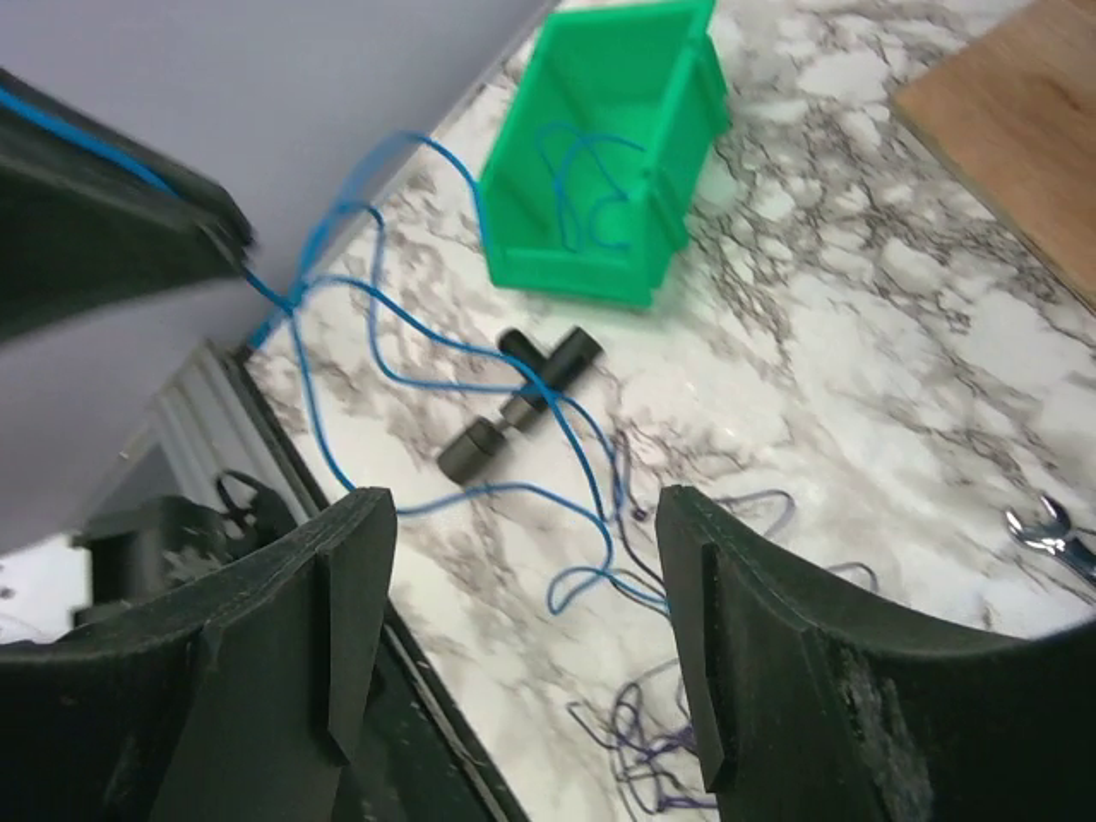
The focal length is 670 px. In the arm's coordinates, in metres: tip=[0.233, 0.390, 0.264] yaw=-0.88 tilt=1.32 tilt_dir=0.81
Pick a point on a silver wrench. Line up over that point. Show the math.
Silver wrench: pixel (1052, 538)
Going straight down, the gripper lands at: (746, 619)
Gap right in the image ≈ 0.141 m
Gap up in the image ≈ 0.025 m
Image right, in the arm's axes = (cos(yaw), sin(yaw)) = (cos(-0.88), sin(-0.88)) = (0.637, -0.771)
Image up, in the arm's axes = (-sin(yaw), cos(yaw)) = (0.771, 0.637)
Move = gap right × image right + gap up × image up = 0.141 × (0.637, -0.771) + 0.025 × (0.771, 0.637) = (0.109, -0.093) m
New position = tip + move = (0.233, 0.390) + (0.109, -0.093) = (0.342, 0.297) m
Length of the move = √(0.109² + (-0.093)²) = 0.143 m
Lined up to begin with (within 0.02 m)? 0.143 ≥ 0.02, so no
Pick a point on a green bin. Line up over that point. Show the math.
Green bin: pixel (619, 112)
Going straight down, the gripper lands at: (746, 619)
Gap right in the image ≈ -0.042 m
Gap up in the image ≈ 0.362 m
Image right, in the arm's axes = (cos(yaw), sin(yaw)) = (cos(-0.88), sin(-0.88)) = (0.637, -0.771)
Image up, in the arm's axes = (-sin(yaw), cos(yaw)) = (0.771, 0.637)
Move = gap right × image right + gap up × image up = -0.042 × (0.637, -0.771) + 0.362 × (0.771, 0.637) = (0.252, 0.263) m
New position = tip + move = (0.233, 0.390) + (0.252, 0.263) = (0.485, 0.653) m
Length of the move = √(0.252² + 0.263²) = 0.364 m
Lined up to begin with (within 0.02 m)? 0.364 ≥ 0.02, so no
